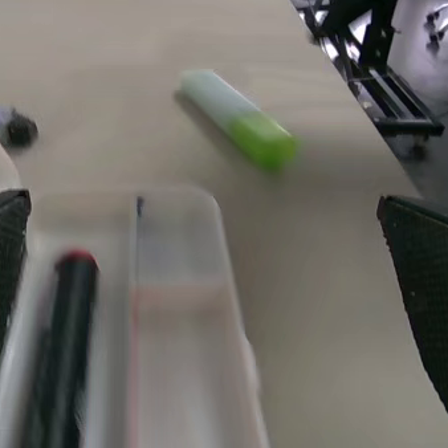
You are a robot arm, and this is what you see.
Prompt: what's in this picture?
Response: A blurry view of a pale tabletop with a white divided tray holding a dark marker-like object, a white and green object lying on the table, and dark gripper fingers at the edges.

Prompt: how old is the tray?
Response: The photo can't show how old the tray is.

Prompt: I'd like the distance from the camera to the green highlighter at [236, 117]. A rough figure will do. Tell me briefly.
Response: The depth of the green highlighter at [236, 117] is 30 centimeters.

